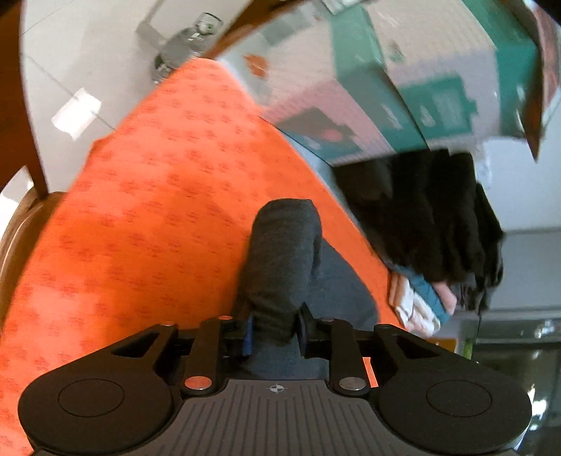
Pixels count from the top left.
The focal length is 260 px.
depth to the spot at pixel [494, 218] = 0.363 meters
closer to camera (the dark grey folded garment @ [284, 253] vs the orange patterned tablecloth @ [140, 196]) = The dark grey folded garment
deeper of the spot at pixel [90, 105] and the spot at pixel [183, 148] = The spot at pixel [90, 105]
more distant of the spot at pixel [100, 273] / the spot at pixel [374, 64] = The spot at pixel [374, 64]
